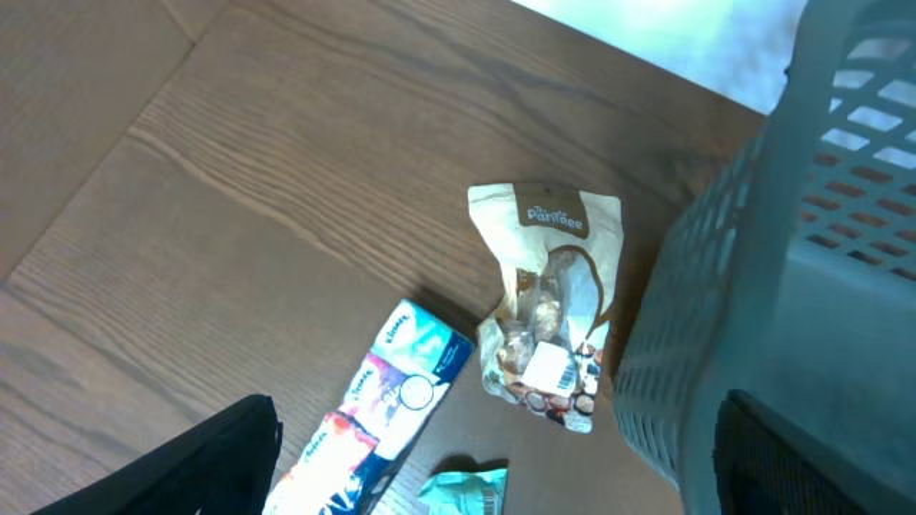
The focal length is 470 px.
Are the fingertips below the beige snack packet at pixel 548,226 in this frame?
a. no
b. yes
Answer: b.
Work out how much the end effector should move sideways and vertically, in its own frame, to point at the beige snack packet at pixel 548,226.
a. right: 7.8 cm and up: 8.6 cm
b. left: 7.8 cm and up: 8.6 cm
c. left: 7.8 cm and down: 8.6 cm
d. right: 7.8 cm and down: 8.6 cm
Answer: d.
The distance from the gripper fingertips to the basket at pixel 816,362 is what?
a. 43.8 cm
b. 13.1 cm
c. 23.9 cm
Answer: a.
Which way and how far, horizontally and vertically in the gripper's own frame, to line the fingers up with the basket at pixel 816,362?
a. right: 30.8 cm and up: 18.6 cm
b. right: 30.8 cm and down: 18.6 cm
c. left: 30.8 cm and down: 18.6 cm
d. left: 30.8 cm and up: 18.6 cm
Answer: b.
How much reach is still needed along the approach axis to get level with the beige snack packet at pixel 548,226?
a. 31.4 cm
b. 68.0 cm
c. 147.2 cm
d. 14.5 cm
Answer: a.
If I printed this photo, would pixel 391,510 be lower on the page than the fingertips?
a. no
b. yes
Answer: b.
